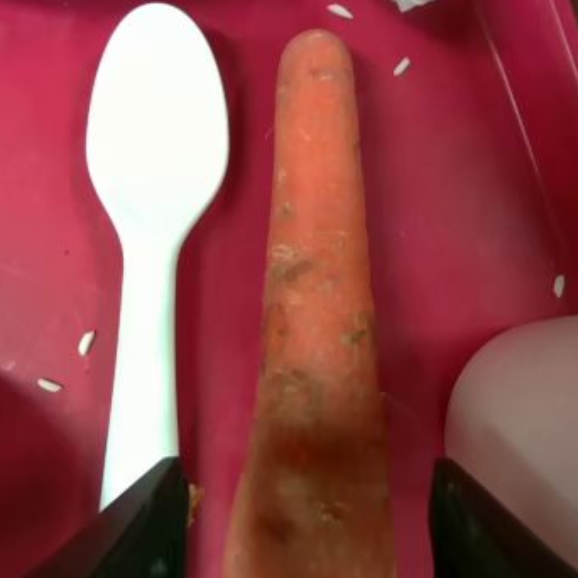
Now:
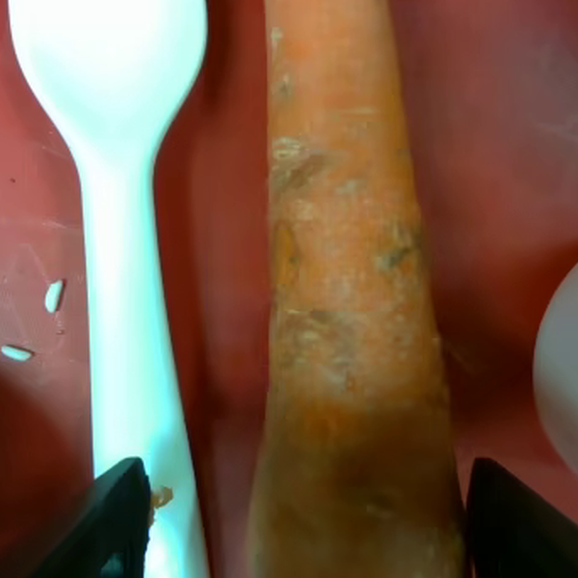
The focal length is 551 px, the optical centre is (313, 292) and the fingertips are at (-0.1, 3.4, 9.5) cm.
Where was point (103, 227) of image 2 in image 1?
[135, 295]
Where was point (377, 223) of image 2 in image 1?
[344, 312]
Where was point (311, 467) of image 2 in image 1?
[283, 487]
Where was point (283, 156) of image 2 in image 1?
[280, 258]
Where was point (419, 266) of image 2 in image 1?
[371, 343]
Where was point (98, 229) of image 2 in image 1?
[131, 296]
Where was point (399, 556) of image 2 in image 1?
[345, 555]
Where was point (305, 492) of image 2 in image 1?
[277, 505]
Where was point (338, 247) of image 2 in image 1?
[316, 326]
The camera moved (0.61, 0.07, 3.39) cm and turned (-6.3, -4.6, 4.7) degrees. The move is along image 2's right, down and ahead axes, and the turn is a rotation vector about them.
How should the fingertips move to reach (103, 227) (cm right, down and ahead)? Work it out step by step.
Same point in image 1: (135, 295)
Lens distortion: small
With the camera's turn undone = (135, 295) rotated by (6.3, 4.6, -4.7) degrees = (180, 247)
Disparity in x = 180 − 103 = 77 px
Pixels from centre = 180 − 313 = -133 px
Depth = (focal length × move right − pixels from centre × move ahead) ÷ disparity = (551 × 0.61 − (-133) × 3.39) ÷ 77 = (336.11 − (-450.87)) ÷ 77 = 786.98 ÷ 77 = 10.2 cm
Right of the camera = (x − centre x) × depth ÷ focal length = (103 − 313) × 10.2 ÷ 551 = -3.9 cm
Down from the camera = (y − centre y) × depth ÷ focal length = (227 − 292) × 10.2 ÷ 551 = -1.2 cm
From the fingertips = (right, down, depth) − fingertips = (-3.9, -1.2, 10.2) − (-0.1, 3.4, 9.5) = (-3.8, -4.6, 0.7) cm
Between the fingers? no
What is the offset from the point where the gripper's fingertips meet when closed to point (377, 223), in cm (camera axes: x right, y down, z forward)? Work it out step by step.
Same point in image 1: (344, 312)
Lens distortion: small
With the camera's turn undone = (344, 312) rotated by (6.3, 4.6, -4.7) degrees = (388, 247)
Disparity in y = 247 − 223 = 24 px
Pixels from centre = 247 − 292 = -45 px
Depth = (focal length × move down − pixels from centre × move ahead) ÷ disparity = (551 × 0.07 − (-45) × 3.39) ÷ 24 = (38.57 − (-152.55)) ÷ 24 = 191.12 ÷ 24 = 8.0 cm
Right of the camera = (x − centre x) × depth ÷ focal length = (377 − 313) × 8.0 ÷ 551 = 0.9 cm
Down from the camera = (y − centre y) × depth ÷ focal length = (223 − 292) × 8.0 ÷ 551 = -1.0 cm
From the fingertips = (right, down, depth) − fingertips = (0.9, -1.0, 8.0) − (-0.1, 3.4, 9.5) = (1.0, -4.4, -1.5) cm
Between the fingers? no
